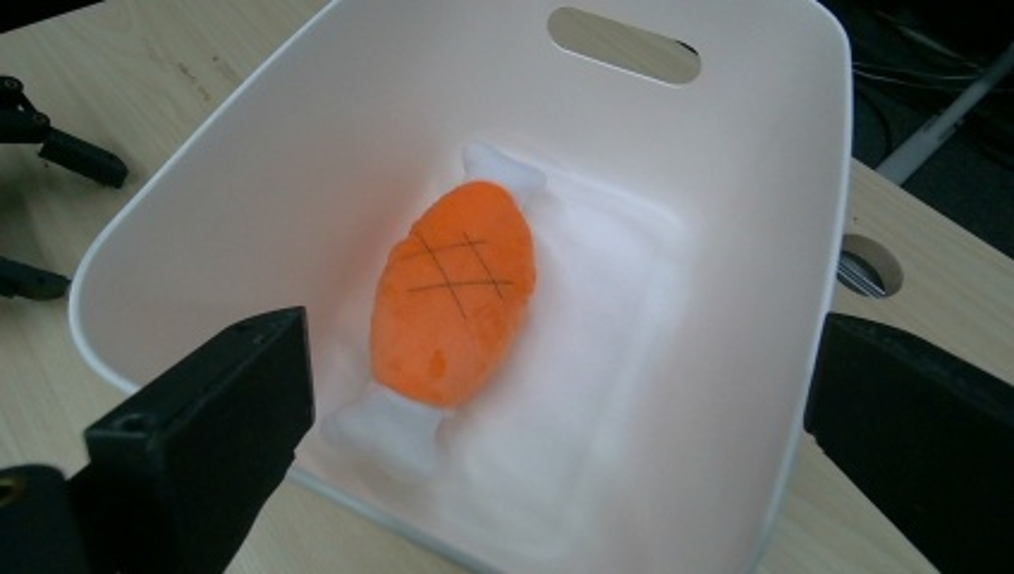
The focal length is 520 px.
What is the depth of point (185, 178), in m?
0.157
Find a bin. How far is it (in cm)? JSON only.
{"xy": [744, 180], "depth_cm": 27.8}
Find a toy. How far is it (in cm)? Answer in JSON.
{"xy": [457, 292], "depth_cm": 24.3}
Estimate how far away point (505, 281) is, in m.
0.254
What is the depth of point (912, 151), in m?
1.367
